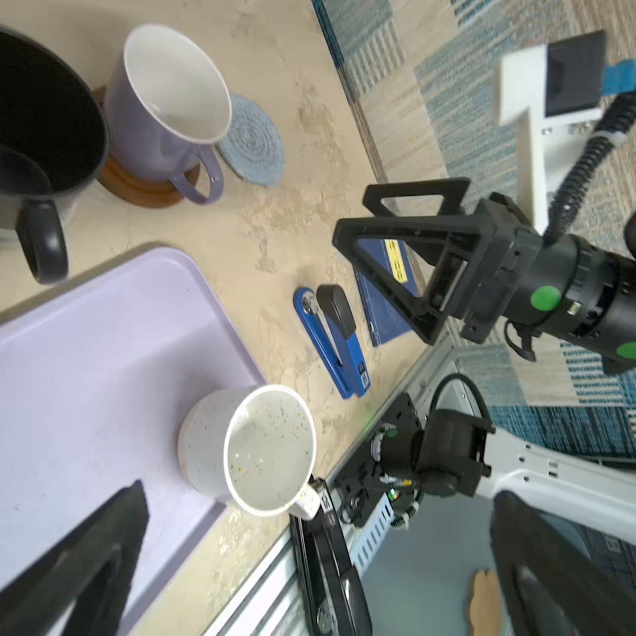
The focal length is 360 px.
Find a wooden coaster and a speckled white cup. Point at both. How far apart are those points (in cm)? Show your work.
Wooden coaster: at (144, 193), depth ≈ 32.2 cm
Speckled white cup: at (261, 422), depth ≈ 32.8 cm
Difference across the image ≈ 22.2 cm
Depth difference = 32.8 - 32.2 = 0.6 cm
Total distance = √(difference across the image² + depth difference²) = √(22.2² + 0.6²) = 22.2 cm
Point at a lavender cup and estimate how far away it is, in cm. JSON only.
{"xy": [165, 98], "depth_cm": 33.2}
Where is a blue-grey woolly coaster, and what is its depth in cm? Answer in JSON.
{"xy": [250, 149], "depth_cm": 42.8}
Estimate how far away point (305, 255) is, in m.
0.468
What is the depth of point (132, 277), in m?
0.311
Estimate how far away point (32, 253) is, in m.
0.203
